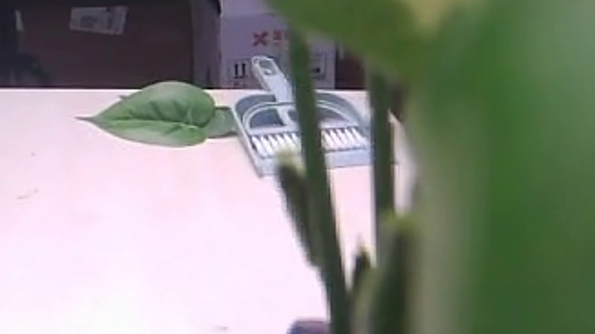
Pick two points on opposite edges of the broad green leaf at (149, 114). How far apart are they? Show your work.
Actual size: about 9.8 cm
Edges: (95, 114), (216, 114)
Size in the image = 216 - 95 = 121 px
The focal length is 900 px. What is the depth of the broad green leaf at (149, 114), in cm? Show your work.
Depth = focal length * actual size / size in the image = 900 * 9.8 / 121 = 72.9 cm
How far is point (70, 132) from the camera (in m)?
0.708
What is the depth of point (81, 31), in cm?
205.4
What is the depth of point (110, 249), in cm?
55.0
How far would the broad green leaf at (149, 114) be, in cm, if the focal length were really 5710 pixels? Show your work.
Depth = focal length * actual size / size in the image = 5710 * 9.8 / 121 = 462.5 cm
